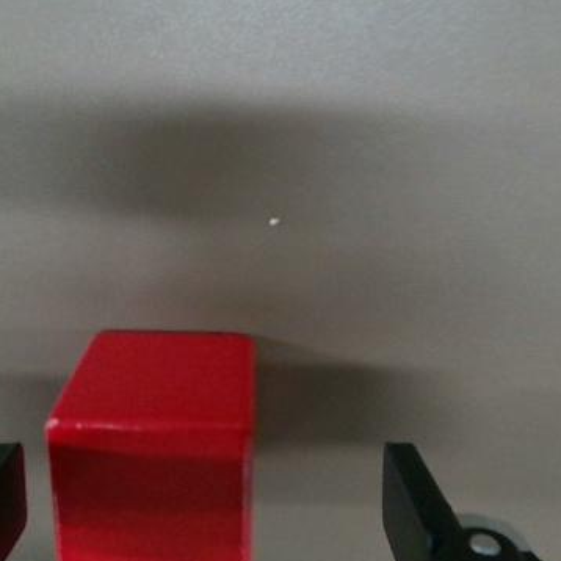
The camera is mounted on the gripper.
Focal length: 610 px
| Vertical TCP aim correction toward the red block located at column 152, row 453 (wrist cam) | Up |
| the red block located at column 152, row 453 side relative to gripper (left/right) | Left |
